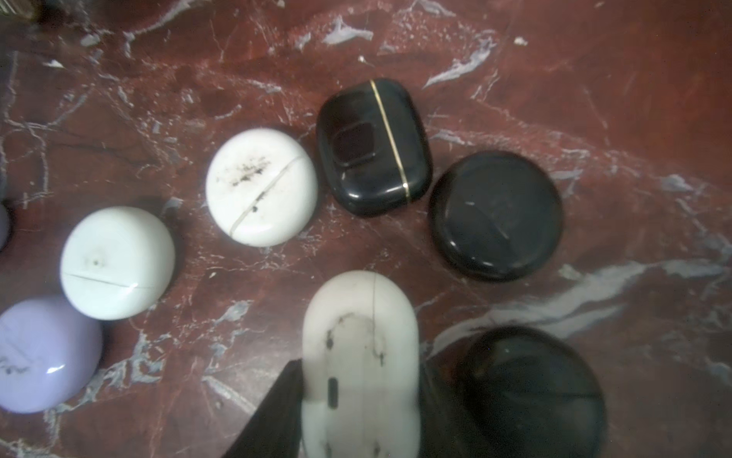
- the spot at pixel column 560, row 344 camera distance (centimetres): 10
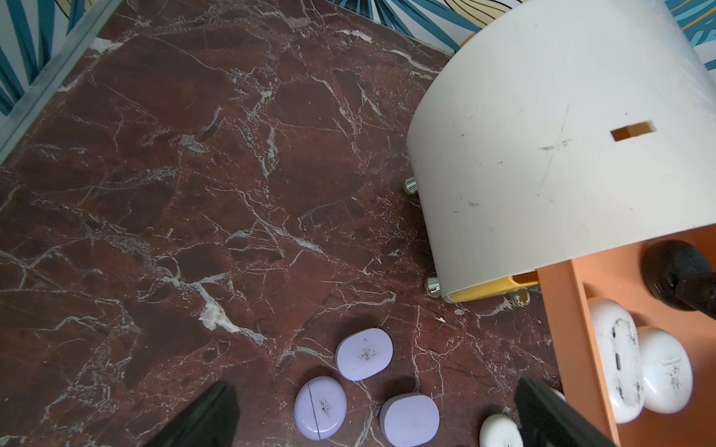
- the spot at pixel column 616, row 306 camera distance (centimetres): 17
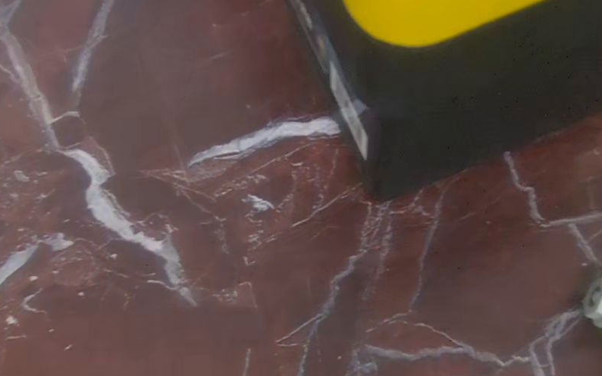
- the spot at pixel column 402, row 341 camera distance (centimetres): 23
